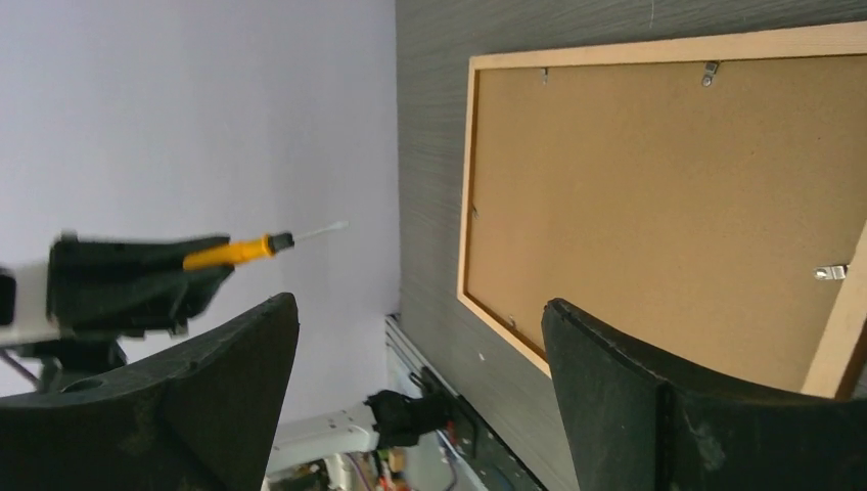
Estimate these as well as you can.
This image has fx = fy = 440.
Which way to the yellow-handled screwdriver seen at (244, 251) from the tool tip, left or right? Answer in JSON.
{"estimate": "left"}
How far does the camera sit from the yellow-handled screwdriver seen at (244, 251) in m? Answer in JSON.
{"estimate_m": 0.327}
Left or right of the claw is the brown backing board seen at (657, 212)? Answer in JSON.
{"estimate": "right"}
The gripper must shift which way to line up with the metal clip seen at (835, 271), left or right? Answer in JSON.
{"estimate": "right"}
